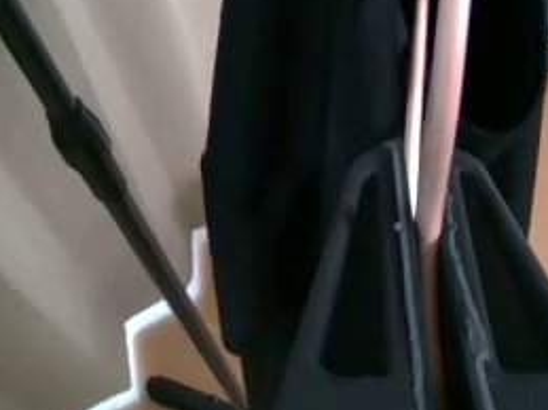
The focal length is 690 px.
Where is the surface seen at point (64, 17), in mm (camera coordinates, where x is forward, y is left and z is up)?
(864, 247, 226)

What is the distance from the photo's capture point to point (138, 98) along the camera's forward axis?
108.0cm

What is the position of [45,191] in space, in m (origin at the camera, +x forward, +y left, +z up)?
(0.980, 0.303, 0.020)

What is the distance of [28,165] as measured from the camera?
92.9 cm

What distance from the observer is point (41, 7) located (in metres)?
0.804

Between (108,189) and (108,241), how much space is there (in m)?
0.615

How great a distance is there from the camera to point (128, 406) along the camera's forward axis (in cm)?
128.0

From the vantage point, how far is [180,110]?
1.150m

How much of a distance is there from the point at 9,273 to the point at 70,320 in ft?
0.649

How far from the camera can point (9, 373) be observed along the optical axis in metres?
1.021

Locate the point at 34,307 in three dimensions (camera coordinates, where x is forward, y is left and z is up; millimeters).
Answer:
(937, 302, -131)

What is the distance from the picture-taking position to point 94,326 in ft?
3.765

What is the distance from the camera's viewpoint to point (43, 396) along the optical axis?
3.678 feet

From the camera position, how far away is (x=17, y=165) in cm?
91.9
